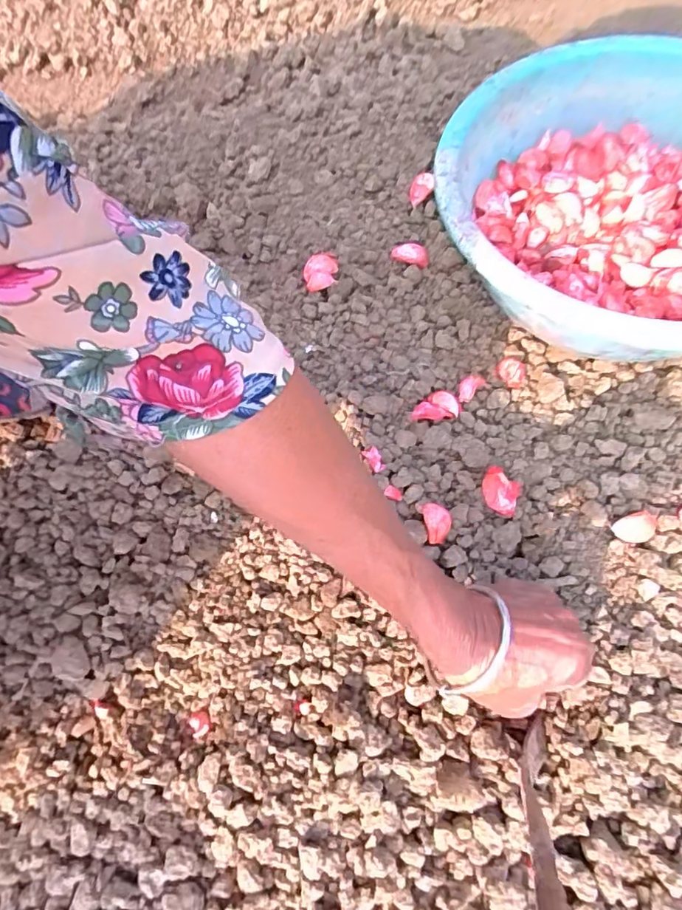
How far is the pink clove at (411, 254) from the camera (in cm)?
53.0
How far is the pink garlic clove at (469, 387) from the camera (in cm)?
46.0
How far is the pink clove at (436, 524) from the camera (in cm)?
41.5
